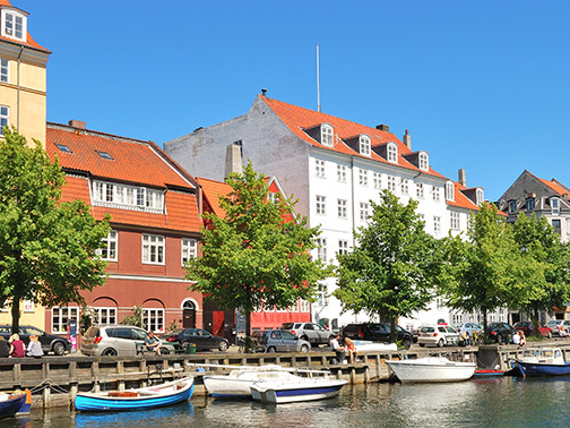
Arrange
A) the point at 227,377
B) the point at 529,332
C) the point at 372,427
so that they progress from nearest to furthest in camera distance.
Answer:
the point at 372,427 → the point at 227,377 → the point at 529,332

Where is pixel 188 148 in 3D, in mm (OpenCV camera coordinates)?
(-9145, -6159, 75371)

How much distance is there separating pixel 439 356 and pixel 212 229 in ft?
54.6

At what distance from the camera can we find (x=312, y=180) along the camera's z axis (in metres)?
65.0

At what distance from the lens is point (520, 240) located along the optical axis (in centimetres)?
6916

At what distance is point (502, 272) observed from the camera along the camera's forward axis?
5637 cm

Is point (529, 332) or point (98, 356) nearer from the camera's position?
point (98, 356)

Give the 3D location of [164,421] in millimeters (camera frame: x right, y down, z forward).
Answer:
(-4487, 7740, 29711)

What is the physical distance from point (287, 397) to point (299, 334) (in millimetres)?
14457

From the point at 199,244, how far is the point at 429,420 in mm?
28032

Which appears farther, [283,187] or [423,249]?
[283,187]

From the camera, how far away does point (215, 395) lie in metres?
37.0

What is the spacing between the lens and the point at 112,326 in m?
40.3

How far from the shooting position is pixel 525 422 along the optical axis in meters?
30.3

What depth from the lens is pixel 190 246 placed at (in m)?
56.1

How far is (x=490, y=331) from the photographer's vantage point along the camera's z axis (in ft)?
196

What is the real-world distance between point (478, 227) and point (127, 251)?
87.3ft

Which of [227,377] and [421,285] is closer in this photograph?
[227,377]

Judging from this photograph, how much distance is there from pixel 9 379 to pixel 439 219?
53852mm

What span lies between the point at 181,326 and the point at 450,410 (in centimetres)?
2489

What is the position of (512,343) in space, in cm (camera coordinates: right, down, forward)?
(1676, 952, 5780)

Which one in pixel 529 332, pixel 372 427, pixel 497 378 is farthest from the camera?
pixel 529 332

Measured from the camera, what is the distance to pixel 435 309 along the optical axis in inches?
2957
